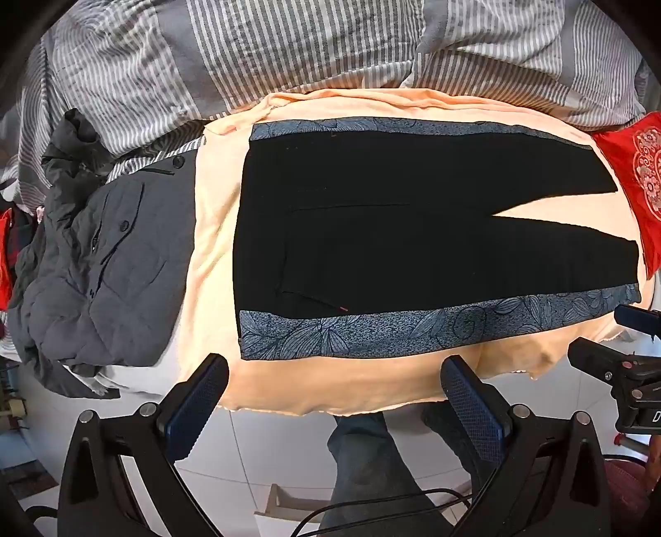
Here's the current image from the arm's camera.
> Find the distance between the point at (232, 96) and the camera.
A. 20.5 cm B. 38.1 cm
B.
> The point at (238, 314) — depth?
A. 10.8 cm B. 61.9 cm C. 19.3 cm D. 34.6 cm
D.
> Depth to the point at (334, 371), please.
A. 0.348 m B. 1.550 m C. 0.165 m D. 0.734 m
A.
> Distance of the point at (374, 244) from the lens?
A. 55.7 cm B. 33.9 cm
B.
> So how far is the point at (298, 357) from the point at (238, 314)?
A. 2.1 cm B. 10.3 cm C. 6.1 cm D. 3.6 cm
B.
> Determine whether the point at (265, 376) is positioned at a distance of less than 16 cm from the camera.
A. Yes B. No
B.
